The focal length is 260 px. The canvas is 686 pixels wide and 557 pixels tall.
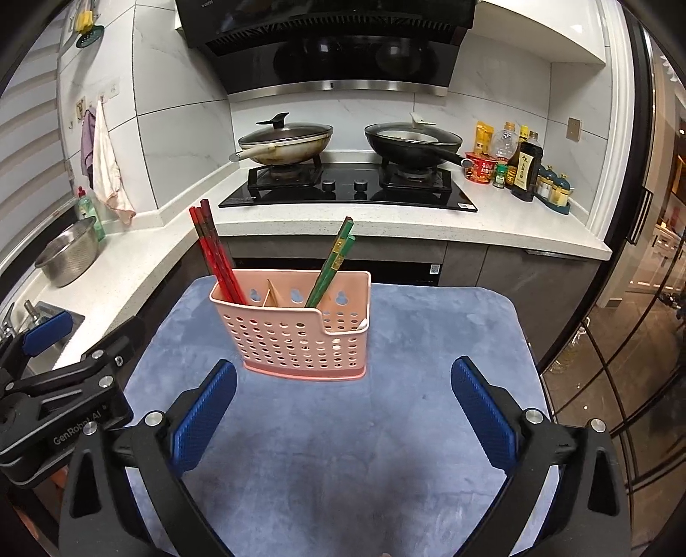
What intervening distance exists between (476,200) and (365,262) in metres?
0.421

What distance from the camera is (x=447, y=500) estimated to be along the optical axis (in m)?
0.223

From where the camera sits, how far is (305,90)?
82.0 cm

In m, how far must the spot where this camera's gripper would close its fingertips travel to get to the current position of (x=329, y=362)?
0.219

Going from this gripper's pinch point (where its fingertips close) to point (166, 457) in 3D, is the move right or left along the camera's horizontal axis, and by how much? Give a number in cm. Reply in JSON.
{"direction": "left", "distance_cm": 5.1}

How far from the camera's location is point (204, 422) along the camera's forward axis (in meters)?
0.079

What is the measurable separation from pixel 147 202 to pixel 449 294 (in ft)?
2.801

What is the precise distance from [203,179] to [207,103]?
322 millimetres

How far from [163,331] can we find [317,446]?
0.364 metres

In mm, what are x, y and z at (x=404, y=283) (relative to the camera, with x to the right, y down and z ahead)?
(169, -13, 742)

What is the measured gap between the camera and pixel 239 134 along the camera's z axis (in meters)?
1.001

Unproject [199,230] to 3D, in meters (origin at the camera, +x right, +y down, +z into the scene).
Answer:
(-0.171, -0.068, 0.275)

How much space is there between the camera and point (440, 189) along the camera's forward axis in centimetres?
75.1

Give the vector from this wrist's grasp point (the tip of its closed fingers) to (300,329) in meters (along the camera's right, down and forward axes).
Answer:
(-0.051, 0.009, 0.162)

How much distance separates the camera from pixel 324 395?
0.347 meters

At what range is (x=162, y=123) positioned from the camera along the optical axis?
546 millimetres

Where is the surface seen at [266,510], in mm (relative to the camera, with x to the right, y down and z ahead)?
(-92, 263, 221)

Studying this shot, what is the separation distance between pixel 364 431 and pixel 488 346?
0.820ft

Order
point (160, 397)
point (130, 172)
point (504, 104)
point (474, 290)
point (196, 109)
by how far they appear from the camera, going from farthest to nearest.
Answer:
point (504, 104) → point (196, 109) → point (130, 172) → point (474, 290) → point (160, 397)

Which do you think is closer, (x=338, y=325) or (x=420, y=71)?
(x=338, y=325)

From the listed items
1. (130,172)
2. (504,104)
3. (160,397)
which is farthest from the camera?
(504,104)

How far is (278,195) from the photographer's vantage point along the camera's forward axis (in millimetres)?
745

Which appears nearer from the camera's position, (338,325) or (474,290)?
(338,325)

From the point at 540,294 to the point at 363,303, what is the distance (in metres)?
0.737

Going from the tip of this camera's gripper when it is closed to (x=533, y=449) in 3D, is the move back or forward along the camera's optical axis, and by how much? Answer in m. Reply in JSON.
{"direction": "back", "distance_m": 0.077}

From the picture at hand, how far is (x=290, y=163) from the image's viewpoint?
0.773 metres

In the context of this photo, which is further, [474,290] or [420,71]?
[420,71]
